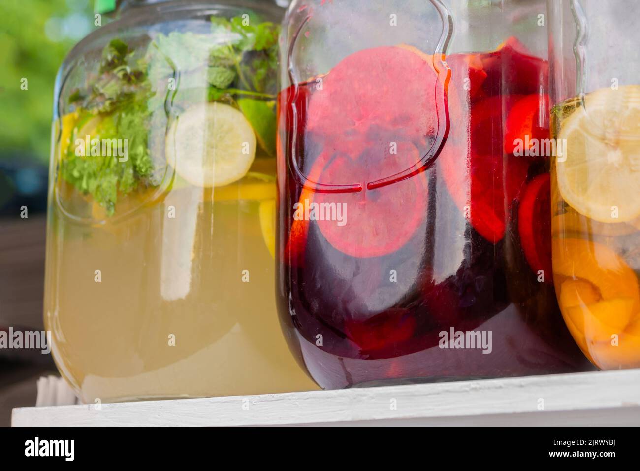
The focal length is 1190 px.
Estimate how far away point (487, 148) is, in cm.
67.0
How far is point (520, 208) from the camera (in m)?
0.67
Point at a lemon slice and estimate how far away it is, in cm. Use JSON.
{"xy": [210, 145], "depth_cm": 80.7}
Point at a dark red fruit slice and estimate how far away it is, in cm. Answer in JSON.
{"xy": [482, 167], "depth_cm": 66.6}
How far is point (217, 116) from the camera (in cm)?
81.4
